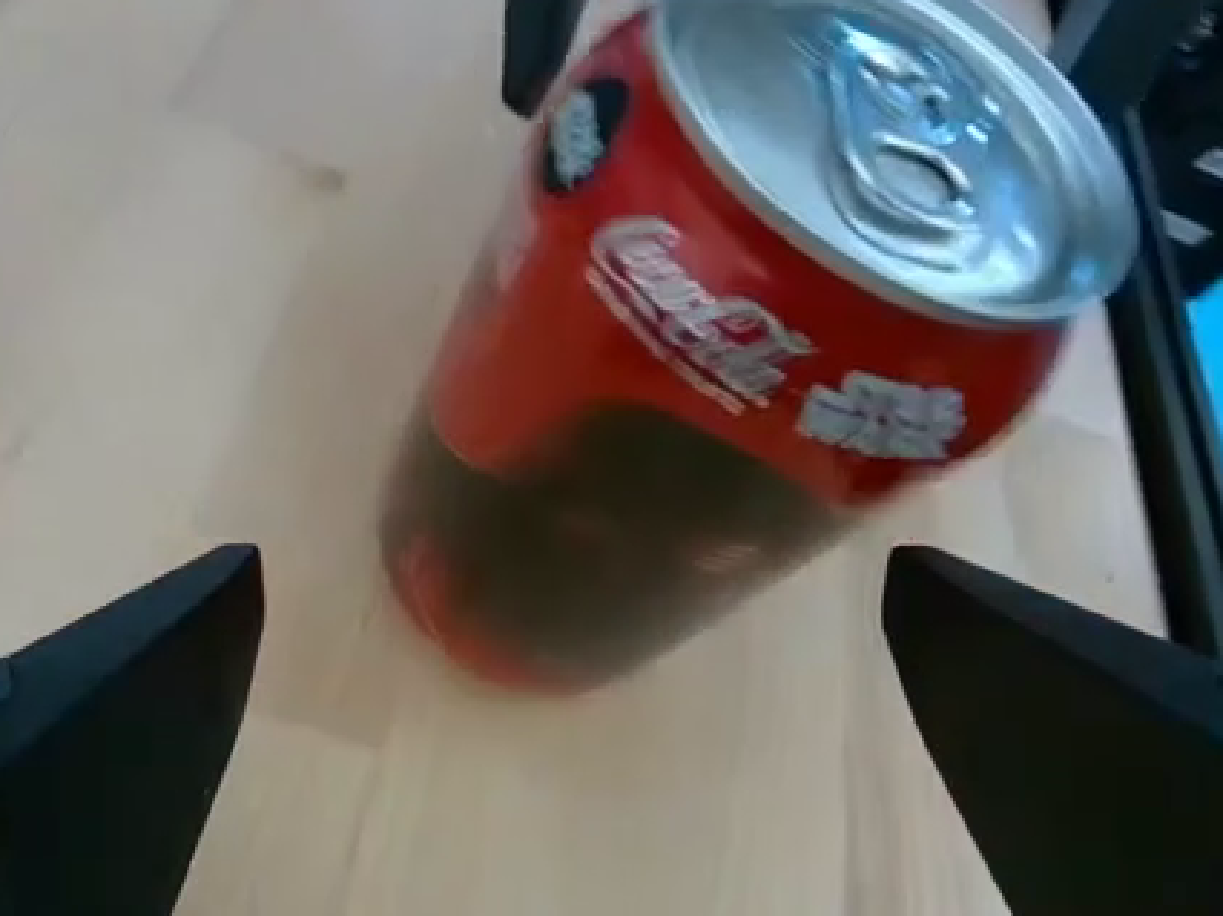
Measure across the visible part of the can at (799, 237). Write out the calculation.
Real size ≈ 13.0 cm
Edge pixels: (416, 620), (1009, 28)
Size in pixels = √((1009 - 416)² + (620 - 28)²) = 838 px
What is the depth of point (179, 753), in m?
0.084
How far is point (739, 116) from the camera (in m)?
0.093
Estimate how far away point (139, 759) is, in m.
0.077
